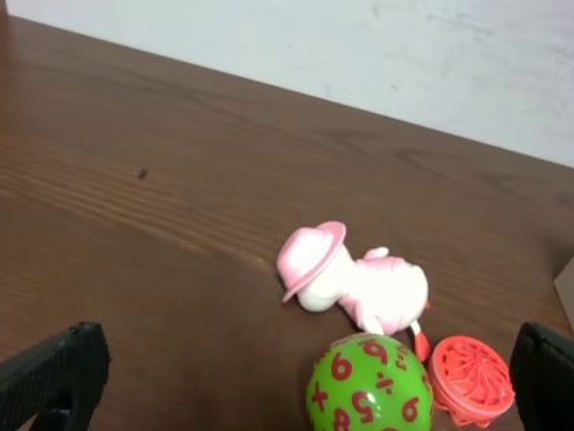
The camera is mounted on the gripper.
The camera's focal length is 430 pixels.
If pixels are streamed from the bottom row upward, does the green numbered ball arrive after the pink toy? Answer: no
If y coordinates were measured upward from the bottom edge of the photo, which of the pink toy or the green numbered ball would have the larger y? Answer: the pink toy
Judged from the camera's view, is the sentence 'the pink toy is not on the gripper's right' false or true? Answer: false
